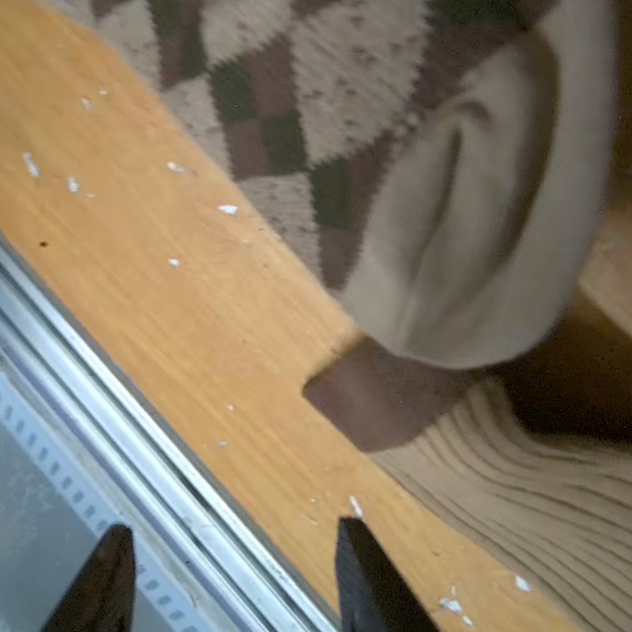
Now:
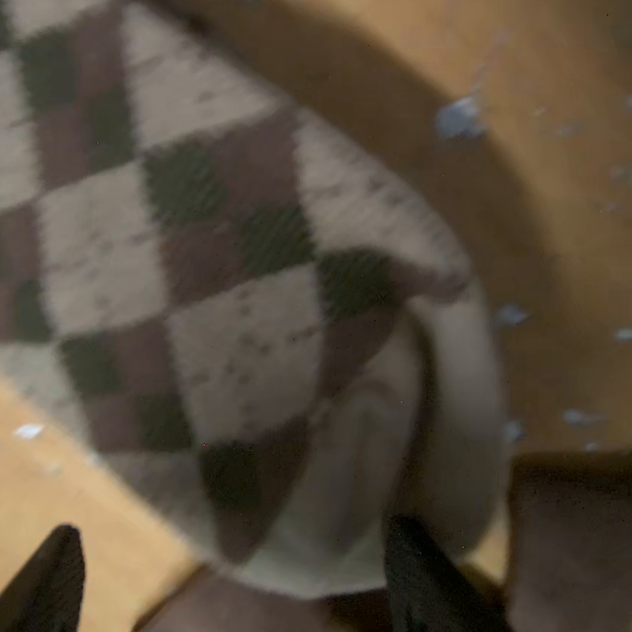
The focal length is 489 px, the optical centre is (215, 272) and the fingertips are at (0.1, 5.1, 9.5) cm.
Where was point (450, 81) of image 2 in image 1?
out of view
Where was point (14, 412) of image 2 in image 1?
[217, 194]
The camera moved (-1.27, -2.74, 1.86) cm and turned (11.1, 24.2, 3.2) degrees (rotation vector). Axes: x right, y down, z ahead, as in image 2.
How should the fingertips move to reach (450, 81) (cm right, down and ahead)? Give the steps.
Match in image 1: out of view, so can't triangulate
Depth by eye ≈ 9.5 cm
Right of the camera ≈ 4.6 cm
Down from the camera ≈ -3.5 cm
From the fingertips = (right, down, depth) − fingertips = (4.6, -3.5, 9.5) − (0.1, 5.1, 9.5) = (4.5, -8.6, 0.0) cm
Is that point where the fingertips would close? no
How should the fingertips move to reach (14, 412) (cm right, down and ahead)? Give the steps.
Match in image 1: (217, 194)
Lens distortion: small, but non-square pixels can throw off triangulation
Depth by eye ≈ 13.1 cm
Right of the camera ≈ -5.4 cm
Down from the camera ≈ 3.5 cm
From the fingertips = (right, down, depth) − fingertips = (-5.4, 3.5, 13.1) − (0.1, 5.1, 9.5) = (-5.5, -1.6, 3.6) cm
Is that point where the fingertips would close? no
